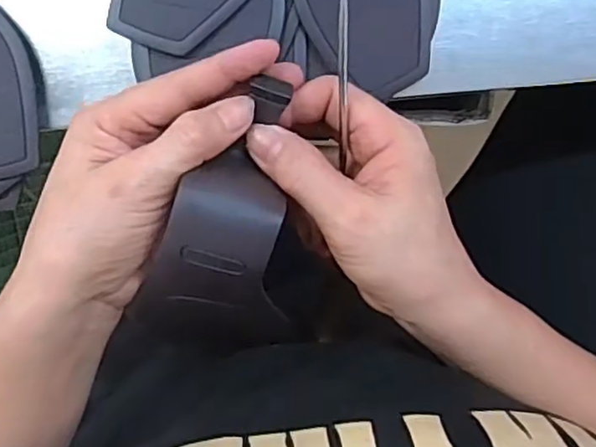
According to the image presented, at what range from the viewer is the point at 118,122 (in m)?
0.27

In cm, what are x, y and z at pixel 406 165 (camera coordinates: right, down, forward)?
(4.8, -2.8, 28.0)

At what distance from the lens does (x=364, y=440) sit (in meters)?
0.25

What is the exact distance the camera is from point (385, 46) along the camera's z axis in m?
0.36

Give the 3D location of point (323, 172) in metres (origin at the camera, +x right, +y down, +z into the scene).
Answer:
(0.011, -0.024, 0.274)

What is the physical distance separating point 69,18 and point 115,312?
211 mm

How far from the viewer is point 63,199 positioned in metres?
0.26

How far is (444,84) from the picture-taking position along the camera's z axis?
14.68 inches

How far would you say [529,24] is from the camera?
1.224 feet

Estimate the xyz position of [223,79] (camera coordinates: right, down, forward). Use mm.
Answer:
(-33, -65, 274)

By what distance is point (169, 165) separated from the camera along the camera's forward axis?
258mm

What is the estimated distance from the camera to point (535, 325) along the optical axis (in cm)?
30.6

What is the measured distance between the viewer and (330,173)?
27.6cm
